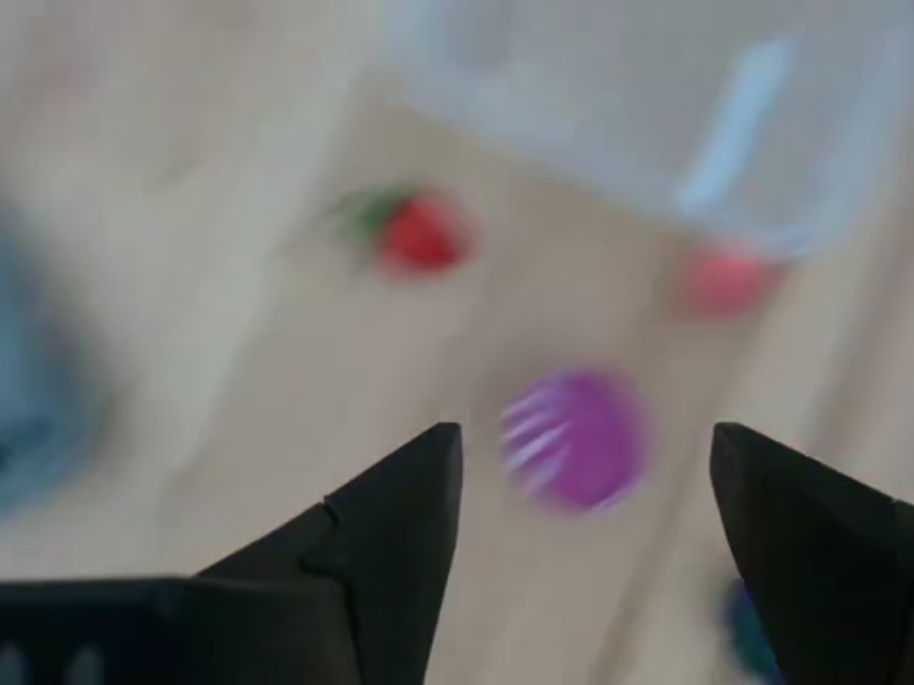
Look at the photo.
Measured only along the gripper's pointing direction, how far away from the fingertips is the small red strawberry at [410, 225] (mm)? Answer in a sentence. Along where the gripper points, the separation between its tips and the small red strawberry at [410, 225] is 154mm.
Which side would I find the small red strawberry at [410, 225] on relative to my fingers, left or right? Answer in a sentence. Horizontally, the small red strawberry at [410, 225] is offset from the gripper to the left.
